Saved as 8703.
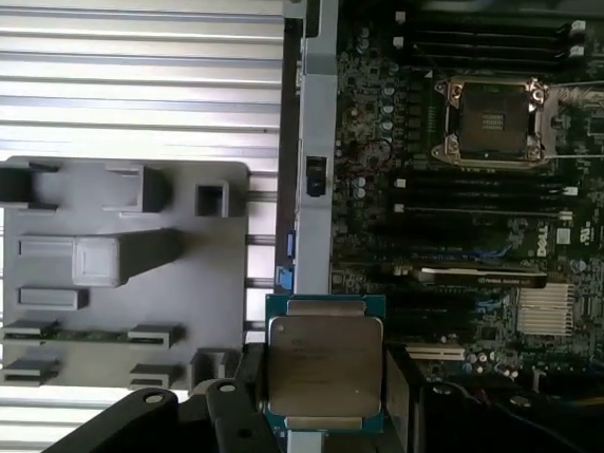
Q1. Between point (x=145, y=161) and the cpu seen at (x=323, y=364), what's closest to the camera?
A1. The cpu seen at (x=323, y=364)

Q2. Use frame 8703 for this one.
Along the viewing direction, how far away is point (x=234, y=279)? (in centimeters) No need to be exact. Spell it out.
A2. Thirty-seven centimetres

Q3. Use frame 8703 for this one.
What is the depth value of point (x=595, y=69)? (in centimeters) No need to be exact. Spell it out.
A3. Thirty-six centimetres

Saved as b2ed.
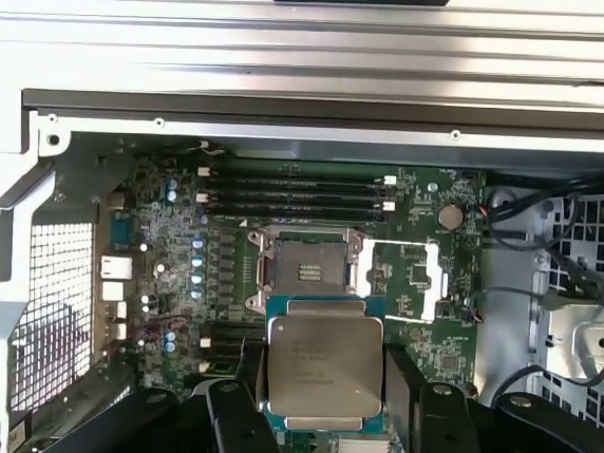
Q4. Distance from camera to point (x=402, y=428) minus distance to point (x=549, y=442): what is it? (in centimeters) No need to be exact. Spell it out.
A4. Three centimetres

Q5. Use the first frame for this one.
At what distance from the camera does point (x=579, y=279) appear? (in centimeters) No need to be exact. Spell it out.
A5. Thirty-seven centimetres

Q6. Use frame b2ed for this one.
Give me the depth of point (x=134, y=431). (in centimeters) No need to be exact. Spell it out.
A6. Nine centimetres

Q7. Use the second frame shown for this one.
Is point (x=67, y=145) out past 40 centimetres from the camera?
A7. Nope

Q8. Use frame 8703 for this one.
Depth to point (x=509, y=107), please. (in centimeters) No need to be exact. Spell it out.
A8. Thirty-six centimetres

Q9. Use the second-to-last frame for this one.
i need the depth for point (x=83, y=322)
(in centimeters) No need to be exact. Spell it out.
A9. Thirty-seven centimetres

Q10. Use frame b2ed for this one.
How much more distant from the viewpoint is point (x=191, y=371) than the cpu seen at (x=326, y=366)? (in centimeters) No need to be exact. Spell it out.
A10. Nineteen centimetres

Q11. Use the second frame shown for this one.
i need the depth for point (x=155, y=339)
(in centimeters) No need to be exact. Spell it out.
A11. Thirty-four centimetres

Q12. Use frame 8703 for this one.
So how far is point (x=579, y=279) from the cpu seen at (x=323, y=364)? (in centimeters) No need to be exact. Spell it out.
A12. Thirty-two centimetres

